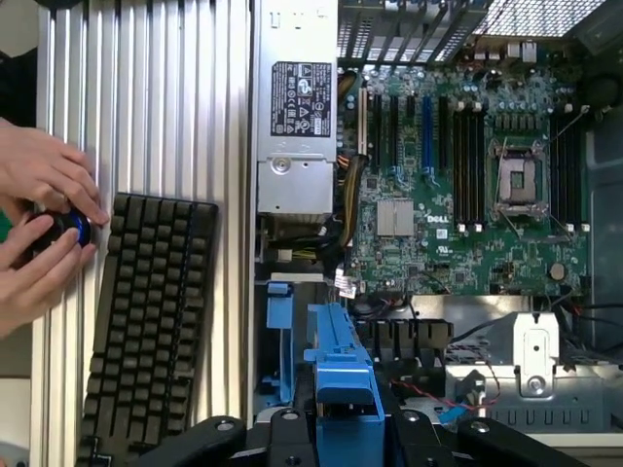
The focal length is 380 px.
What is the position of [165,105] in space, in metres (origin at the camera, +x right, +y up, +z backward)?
(-0.186, 0.170, -0.490)

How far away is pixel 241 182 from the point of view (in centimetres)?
48.8

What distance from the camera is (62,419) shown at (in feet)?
1.56

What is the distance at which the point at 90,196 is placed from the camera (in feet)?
1.54

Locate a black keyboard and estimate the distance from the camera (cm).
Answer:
(151,322), 45.1 cm

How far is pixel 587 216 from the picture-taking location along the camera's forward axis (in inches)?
18.83

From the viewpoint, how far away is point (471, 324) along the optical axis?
0.48m

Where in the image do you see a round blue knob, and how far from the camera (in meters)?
[83, 226], 0.461 meters

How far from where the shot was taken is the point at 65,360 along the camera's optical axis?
1.574 ft

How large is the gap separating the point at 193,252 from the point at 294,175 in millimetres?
196

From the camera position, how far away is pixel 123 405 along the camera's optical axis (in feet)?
1.47

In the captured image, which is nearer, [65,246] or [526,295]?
[65,246]

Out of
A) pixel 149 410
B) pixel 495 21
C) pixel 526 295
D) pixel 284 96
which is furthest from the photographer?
pixel 526 295

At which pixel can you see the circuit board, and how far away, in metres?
(467, 175), 0.474 metres

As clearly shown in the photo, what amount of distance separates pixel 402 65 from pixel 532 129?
0.603 ft

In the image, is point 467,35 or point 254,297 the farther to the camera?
point 467,35

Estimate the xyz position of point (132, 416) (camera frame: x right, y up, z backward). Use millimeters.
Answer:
(-210, -211, -448)

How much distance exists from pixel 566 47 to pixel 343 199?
1.135ft

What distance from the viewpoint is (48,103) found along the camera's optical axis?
491mm

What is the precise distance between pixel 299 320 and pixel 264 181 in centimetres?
13.5
